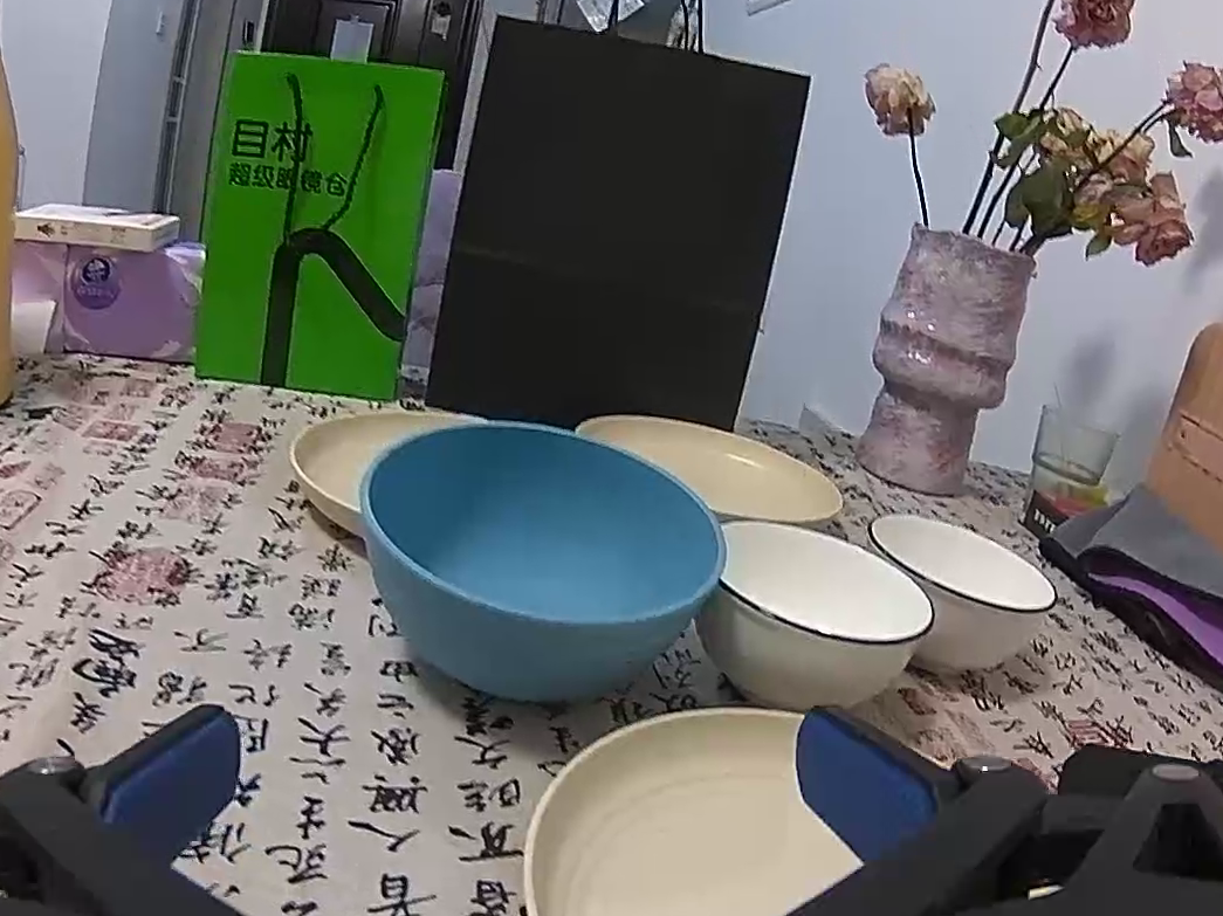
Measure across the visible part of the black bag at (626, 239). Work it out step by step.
True size ≈ 25.7 cm
Endpoints: (457, 205), (773, 270)
Size in pixels = √((773 − 457)² + (270 − 205)²) = 323 px
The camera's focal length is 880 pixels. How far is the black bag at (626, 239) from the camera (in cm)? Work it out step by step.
Distance from the camera = focal length × true size ÷ size in pixels = 880 × 25.7 ÷ 323 = 70.0 cm
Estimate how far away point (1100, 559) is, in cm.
55.9
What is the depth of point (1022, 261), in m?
0.68
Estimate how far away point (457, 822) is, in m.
0.28
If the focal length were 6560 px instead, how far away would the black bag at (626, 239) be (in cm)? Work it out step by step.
Distance from the camera = focal length × true size ÷ size in pixels = 6560 × 25.7 ÷ 323 = 522.0 cm
